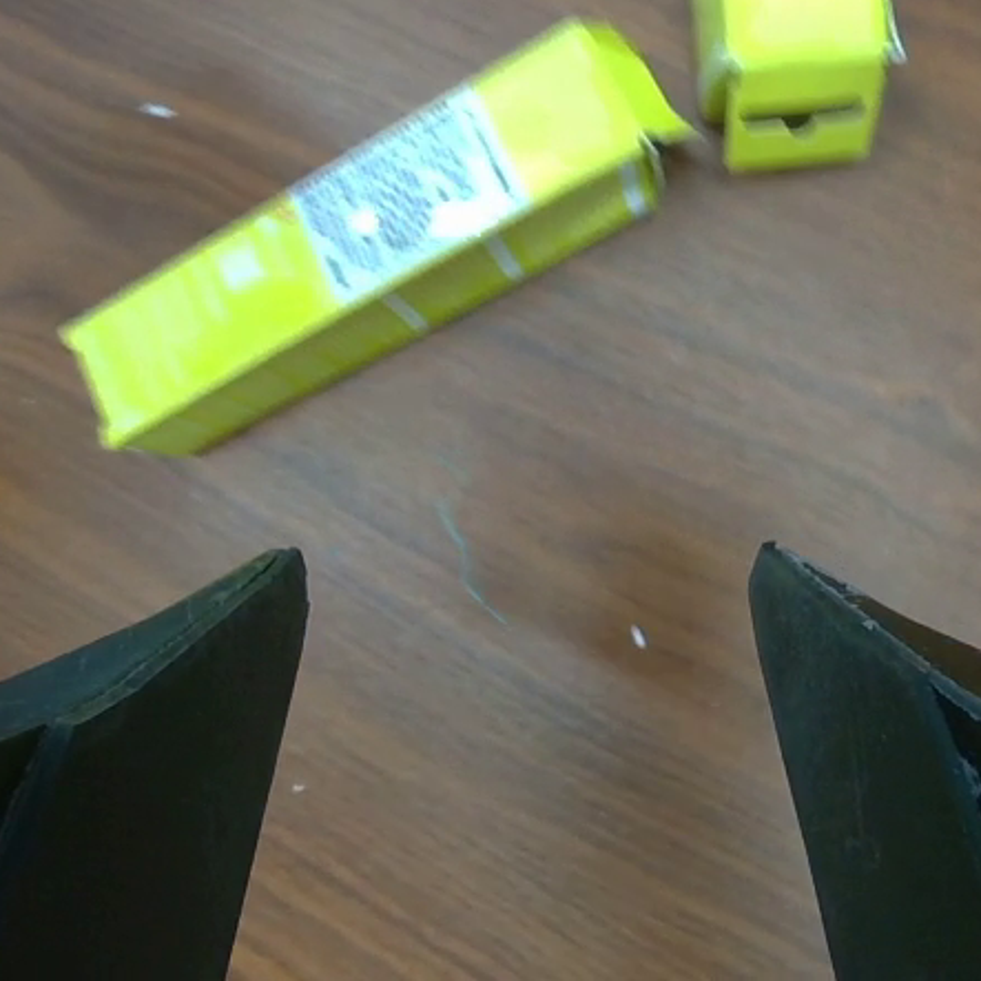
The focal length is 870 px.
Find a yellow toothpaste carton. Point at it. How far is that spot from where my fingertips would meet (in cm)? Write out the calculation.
Where the fingertips would meet: at (525, 568), depth ≈ 14.9 cm
Yellow toothpaste carton: at (532, 160), depth ≈ 21.0 cm
Ahead = object depth - fingertip depth = 21.0 - 14.9 = 6.1 cm
Right of the fingertips ≈ 0.1 cm
Down from the fingertips ≈ -9.1 cm
Distance = √(ahead² + right² + down²) = √(6.1² + 0.1² + (-9.1)²) = 11.0 cm
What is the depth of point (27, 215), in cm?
27.2
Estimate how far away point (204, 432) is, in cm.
24.8
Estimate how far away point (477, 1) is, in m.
0.248
